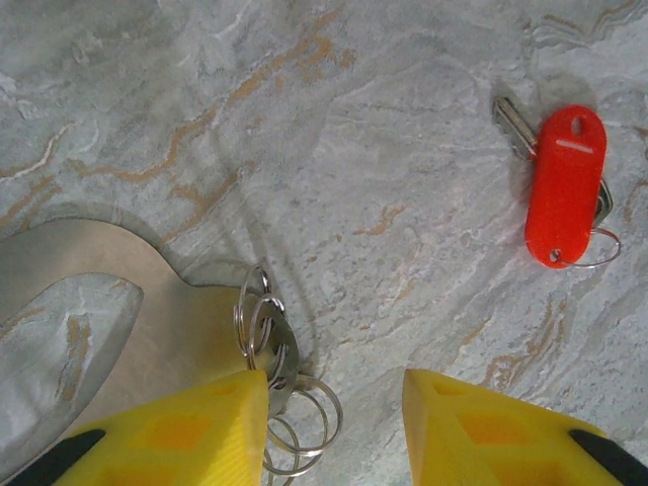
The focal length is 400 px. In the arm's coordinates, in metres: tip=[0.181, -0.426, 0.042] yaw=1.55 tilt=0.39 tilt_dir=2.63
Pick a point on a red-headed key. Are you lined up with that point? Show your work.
Red-headed key: pixel (572, 146)
Going straight down, the gripper lands at: (319, 355)
Offset right in the picture: about 0.075 m
Offset up in the picture: about 0.061 m
Picture right, in the arm's axes = (cos(yaw), sin(yaw)) = (cos(1.55), sin(1.55)) = (0.021, 1.000)
Picture up, in the arm's axes = (-sin(yaw), cos(yaw)) = (-1.000, 0.021)
Move = offset right * picture right + offset up * picture up = 0.075 * (0.021, 1.000) + 0.061 * (-1.000, 0.021) = (-0.059, 0.076) m
Target = tip + move = (0.181, -0.426) + (-0.059, 0.076) = (0.122, -0.350) m
Length of the move = sqrt((-0.059)^2 + 0.076^2) = 0.096 m
Lined up (within 0.02 m)? 0.096 >= 0.02, so no
